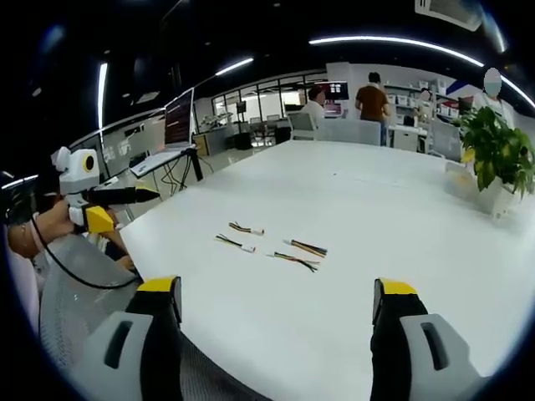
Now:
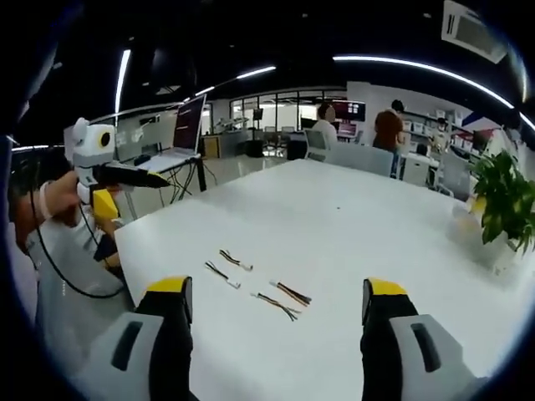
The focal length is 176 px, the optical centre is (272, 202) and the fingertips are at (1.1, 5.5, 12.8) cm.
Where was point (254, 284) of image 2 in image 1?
[268, 245]
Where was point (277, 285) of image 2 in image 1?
[292, 242]
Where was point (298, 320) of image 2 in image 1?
[318, 270]
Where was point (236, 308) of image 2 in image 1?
[254, 270]
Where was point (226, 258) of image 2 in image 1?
[237, 229]
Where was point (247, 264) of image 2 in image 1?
[258, 229]
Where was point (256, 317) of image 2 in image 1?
[276, 274]
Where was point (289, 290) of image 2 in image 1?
[304, 245]
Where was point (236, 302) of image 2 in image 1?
[252, 263]
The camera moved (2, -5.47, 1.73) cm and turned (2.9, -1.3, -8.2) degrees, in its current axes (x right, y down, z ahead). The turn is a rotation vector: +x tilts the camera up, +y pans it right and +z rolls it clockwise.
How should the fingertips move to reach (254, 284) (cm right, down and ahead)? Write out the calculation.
In image 1: (268, 245)
Lens distortion: too large to triangulate
Depth by eye: about 29.6 cm
Right of the camera: about -3.3 cm
Down from the camera: about 15.0 cm
From the fingertips = (right, down, depth) - fingertips = (-3.3, 15.0, 29.6) - (1.1, 5.5, 12.8) = (-4.4, 9.5, 16.8) cm
Would the fingertips close on that exact spot? no
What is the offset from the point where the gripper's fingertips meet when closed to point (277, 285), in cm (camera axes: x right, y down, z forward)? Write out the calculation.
In image 1: (292, 242)
Lens distortion: too large to triangulate
Depth by eye: about 29.4 cm
Right of the camera: about 0.9 cm
Down from the camera: about 15.0 cm
From the fingertips = (right, down, depth) - fingertips = (0.9, 15.0, 29.4) - (1.1, 5.5, 12.8) = (-0.2, 9.5, 16.6) cm
Would the fingertips close on that exact spot? no
